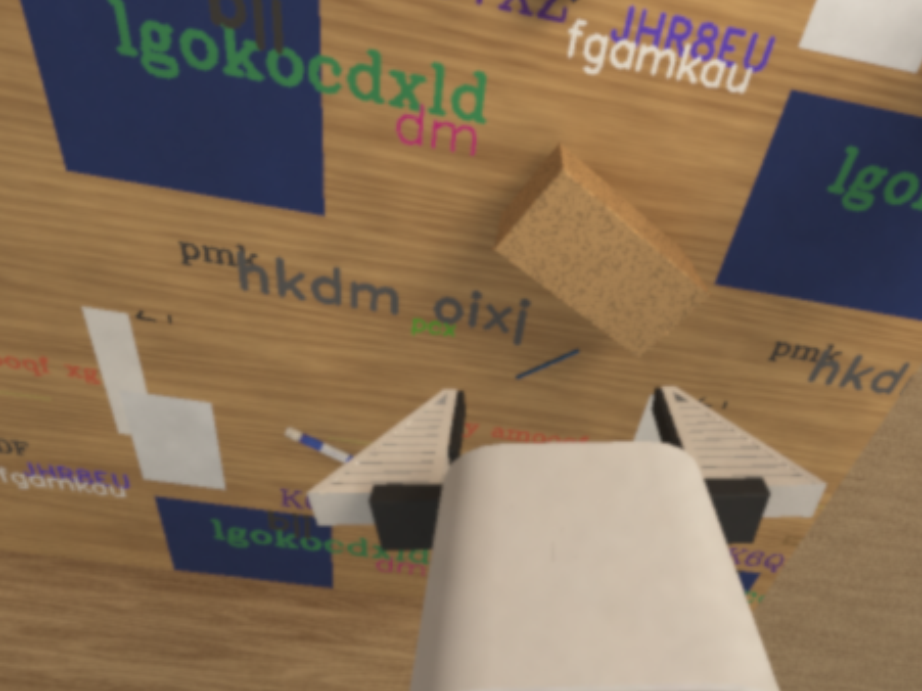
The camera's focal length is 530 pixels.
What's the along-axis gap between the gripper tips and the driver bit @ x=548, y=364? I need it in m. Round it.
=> Roughly 0.15 meters
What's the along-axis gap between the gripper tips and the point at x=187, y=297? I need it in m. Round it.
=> Roughly 0.16 meters
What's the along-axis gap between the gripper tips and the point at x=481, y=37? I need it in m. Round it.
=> Roughly 0.16 meters
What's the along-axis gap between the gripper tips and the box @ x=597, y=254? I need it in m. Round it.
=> Roughly 0.10 meters
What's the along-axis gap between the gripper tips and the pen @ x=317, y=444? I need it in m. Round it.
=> Roughly 0.15 meters
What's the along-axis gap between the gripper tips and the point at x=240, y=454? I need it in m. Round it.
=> Roughly 0.16 meters
